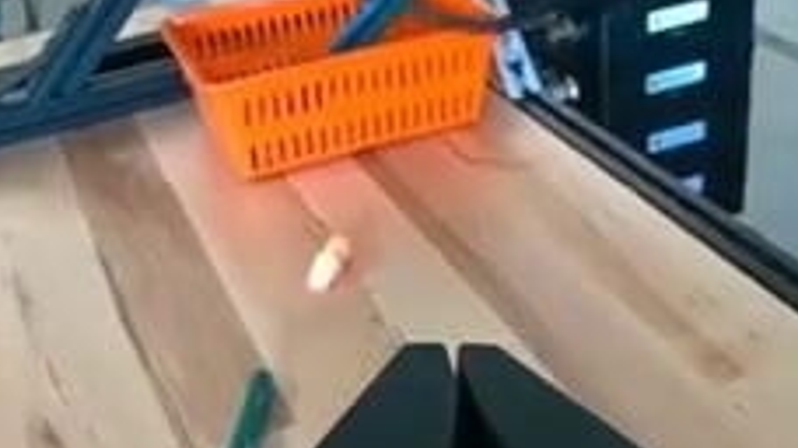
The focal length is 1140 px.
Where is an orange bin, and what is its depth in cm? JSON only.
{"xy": [299, 106], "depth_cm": 53.2}
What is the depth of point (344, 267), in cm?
46.8
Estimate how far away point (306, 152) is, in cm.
54.5
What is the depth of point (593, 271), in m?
0.45
